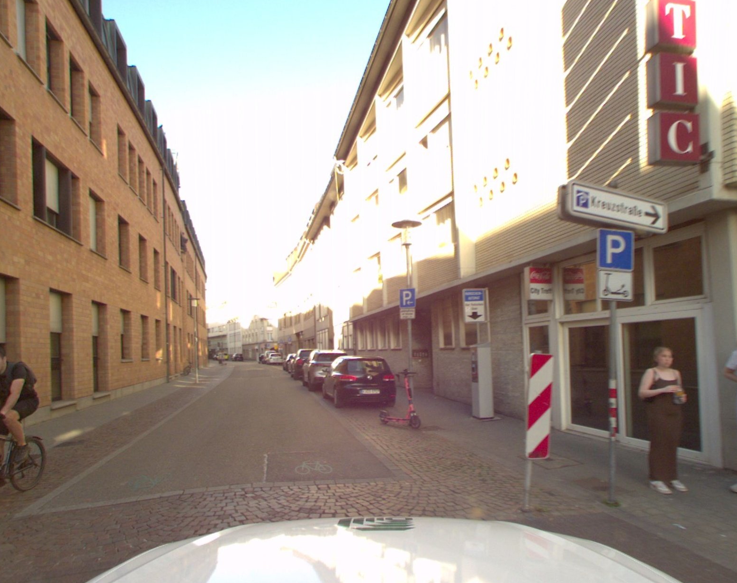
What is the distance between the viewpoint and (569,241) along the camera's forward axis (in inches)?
320

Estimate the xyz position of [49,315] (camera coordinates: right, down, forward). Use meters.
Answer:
(-8.61, 0.68, 12.39)

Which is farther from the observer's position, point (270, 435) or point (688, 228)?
point (270, 435)

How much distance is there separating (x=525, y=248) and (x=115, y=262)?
51.6ft

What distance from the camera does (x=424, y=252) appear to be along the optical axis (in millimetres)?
14951

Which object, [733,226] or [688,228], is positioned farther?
[688,228]

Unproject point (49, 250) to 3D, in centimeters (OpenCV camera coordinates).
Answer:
(-867, -103, 1266)

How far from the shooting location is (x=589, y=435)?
7543 millimetres

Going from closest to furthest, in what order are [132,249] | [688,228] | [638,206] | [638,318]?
[638,206]
[688,228]
[638,318]
[132,249]

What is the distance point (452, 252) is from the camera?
42.5 feet

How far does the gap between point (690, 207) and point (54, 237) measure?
14.6 meters

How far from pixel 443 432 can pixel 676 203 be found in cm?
539

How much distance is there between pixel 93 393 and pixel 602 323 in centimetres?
1529

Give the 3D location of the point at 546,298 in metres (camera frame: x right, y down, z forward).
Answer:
(3.30, 0.16, 8.57)

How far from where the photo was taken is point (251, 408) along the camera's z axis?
12.5 metres

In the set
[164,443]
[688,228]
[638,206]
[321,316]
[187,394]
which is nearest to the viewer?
[638,206]

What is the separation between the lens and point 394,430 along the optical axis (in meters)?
9.05

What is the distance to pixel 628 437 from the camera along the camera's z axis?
6760 millimetres

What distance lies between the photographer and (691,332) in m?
6.03

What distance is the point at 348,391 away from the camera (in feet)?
40.6

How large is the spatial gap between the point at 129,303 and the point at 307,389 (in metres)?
8.38

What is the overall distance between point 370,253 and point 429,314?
504 centimetres

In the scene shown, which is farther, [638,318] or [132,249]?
[132,249]
